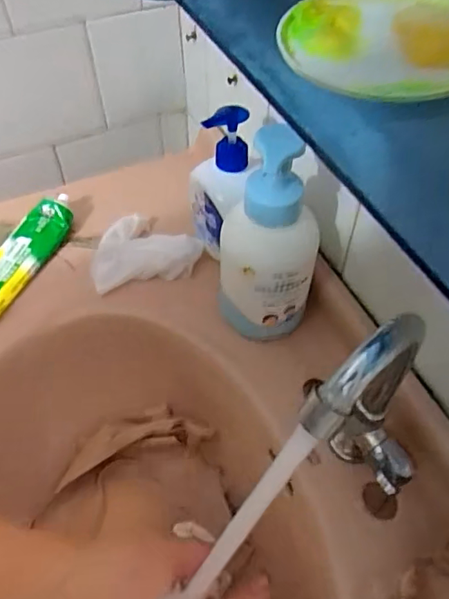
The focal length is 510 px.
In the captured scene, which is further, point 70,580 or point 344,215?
point 344,215

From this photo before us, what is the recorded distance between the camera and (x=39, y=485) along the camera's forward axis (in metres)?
0.479

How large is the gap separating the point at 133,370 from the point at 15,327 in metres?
0.117

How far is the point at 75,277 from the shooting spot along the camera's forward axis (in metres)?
0.519

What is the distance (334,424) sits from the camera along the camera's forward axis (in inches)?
9.82

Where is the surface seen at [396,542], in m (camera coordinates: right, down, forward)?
(0.126, 0.177, 0.393)

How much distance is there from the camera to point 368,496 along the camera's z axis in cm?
41.1

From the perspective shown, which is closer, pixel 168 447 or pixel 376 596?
pixel 376 596

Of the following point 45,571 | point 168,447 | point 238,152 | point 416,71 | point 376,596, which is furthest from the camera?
point 168,447

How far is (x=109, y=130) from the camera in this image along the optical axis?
0.684 metres

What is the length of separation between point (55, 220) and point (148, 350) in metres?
0.177

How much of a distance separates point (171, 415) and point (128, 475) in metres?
0.068

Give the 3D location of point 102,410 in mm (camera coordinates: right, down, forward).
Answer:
(-116, 105, 496)

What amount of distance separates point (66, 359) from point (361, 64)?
0.370 metres

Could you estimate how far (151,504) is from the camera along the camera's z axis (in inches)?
19.60

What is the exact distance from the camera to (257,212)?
387 millimetres

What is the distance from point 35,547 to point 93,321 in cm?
22.9

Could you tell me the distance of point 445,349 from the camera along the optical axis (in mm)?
367

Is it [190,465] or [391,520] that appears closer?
[391,520]

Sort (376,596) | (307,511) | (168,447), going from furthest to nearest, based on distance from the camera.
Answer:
(168,447), (307,511), (376,596)

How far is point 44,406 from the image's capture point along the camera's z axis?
0.483 meters

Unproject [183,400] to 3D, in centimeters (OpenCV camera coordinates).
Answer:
(-4.0, 9.7, 50.4)

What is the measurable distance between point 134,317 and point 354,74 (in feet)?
1.090
